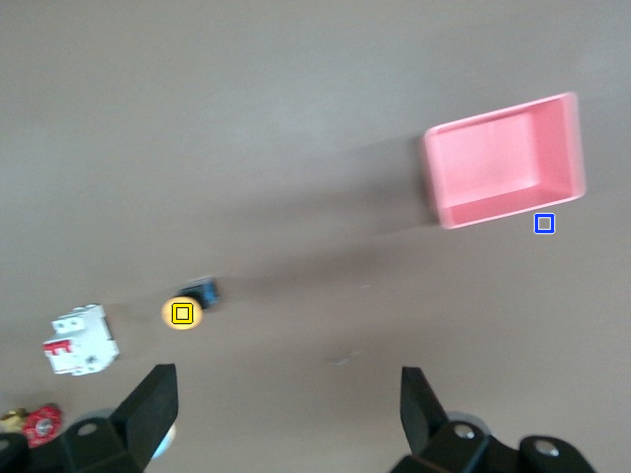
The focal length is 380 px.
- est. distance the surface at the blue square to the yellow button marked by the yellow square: 447 mm
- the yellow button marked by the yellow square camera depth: 420 mm
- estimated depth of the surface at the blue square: 473 mm
